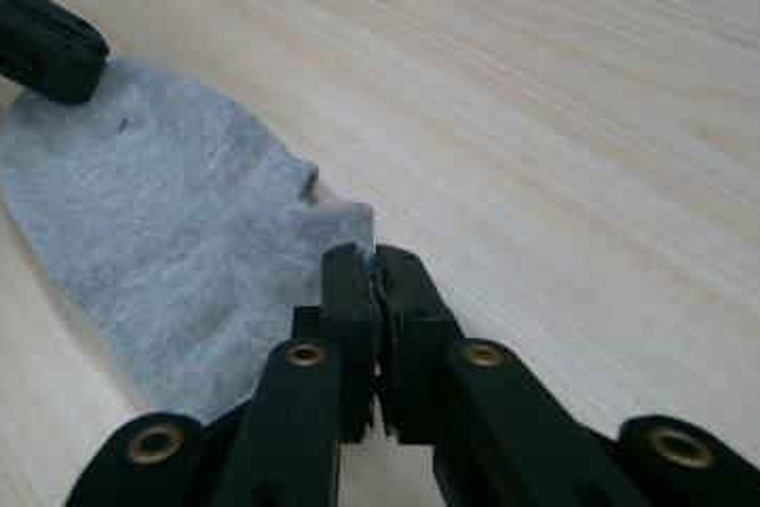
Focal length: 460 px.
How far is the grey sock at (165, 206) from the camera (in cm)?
15.1
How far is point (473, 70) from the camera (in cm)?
18.3
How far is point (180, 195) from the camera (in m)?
0.16
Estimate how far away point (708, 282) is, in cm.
13.4
